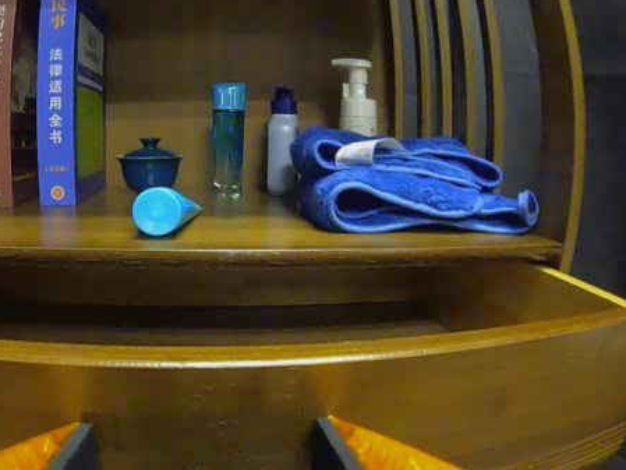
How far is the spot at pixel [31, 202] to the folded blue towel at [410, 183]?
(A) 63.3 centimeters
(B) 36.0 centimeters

B

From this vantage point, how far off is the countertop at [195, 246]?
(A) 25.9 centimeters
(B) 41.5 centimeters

A

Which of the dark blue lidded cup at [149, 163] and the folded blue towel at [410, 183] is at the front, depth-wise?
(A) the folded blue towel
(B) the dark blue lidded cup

A

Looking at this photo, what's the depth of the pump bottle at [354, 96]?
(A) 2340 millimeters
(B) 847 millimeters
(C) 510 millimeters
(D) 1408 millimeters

C

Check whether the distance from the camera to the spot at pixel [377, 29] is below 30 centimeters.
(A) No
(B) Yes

A

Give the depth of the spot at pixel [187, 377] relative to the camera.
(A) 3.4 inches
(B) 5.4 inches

B

